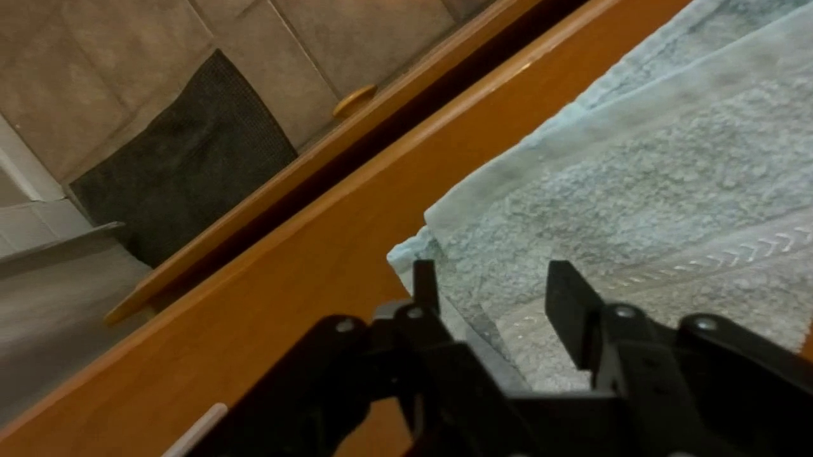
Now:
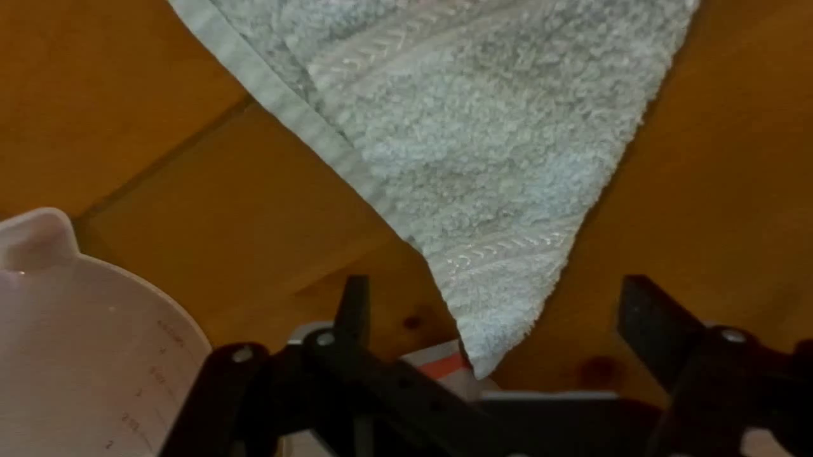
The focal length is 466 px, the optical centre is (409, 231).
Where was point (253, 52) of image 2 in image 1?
[455, 310]
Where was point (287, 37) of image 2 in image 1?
[483, 301]
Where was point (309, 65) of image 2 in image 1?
[496, 320]
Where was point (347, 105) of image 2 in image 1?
[524, 349]
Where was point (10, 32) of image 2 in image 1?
[284, 291]
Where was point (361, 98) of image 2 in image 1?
[535, 344]
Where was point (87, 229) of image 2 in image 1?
hidden
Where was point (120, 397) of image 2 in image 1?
out of view
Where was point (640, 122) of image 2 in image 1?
hidden
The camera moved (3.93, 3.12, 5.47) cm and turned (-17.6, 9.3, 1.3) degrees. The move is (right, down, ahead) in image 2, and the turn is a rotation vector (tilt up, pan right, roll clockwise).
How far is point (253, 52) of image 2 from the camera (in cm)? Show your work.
Same point in image 1: (455, 310)
Lens distortion: small
With the camera's turn undone = (455, 310) rotated by (17.6, -9.3, -1.3) degrees = (379, 165)
Disparity in x = 379 - 253 = 126 px
Pixels from centre = 379 - 409 = -30 px
Depth = (focal length * move right - pixels from centre * move ahead) / disparity = (466 * 3.93 - (-30) * 5.47) / 126 = (1831.38 - (-164.1)) / 126 = 1995.48 / 126 = 15.8 cm
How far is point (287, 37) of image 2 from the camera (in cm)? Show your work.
Same point in image 1: (483, 301)
Lens distortion: small
With the camera's turn undone = (483, 301) rotated by (17.6, -9.3, -1.3) degrees = (406, 156)
Disparity in x = 406 - 287 = 119 px
Pixels from centre = 406 - 409 = -3 px
Depth = (focal length * move right - pixels from centre * move ahead) / disparity = (466 * 3.93 - (-3) * 5.47) / 119 = (1831.38 - (-16.41)) / 119 = 1847.79 / 119 = 15.5 cm
